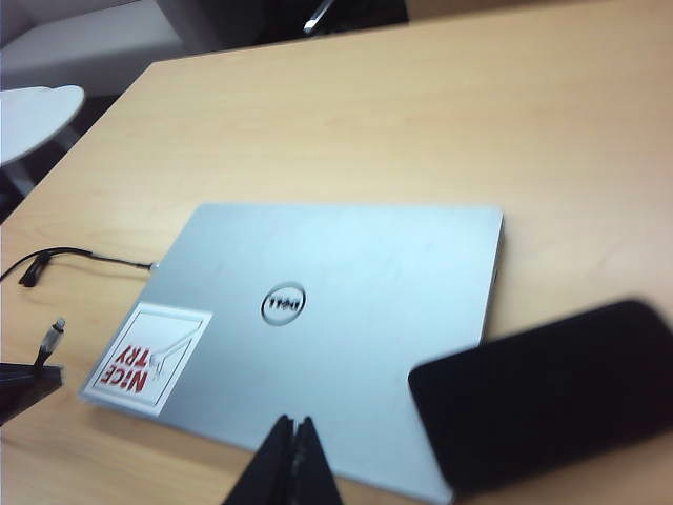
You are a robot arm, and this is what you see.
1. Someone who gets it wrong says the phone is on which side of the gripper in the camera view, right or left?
left
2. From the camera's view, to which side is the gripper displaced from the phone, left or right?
left
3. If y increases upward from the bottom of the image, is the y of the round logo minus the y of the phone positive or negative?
positive
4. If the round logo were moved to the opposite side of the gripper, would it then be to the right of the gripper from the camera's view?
yes
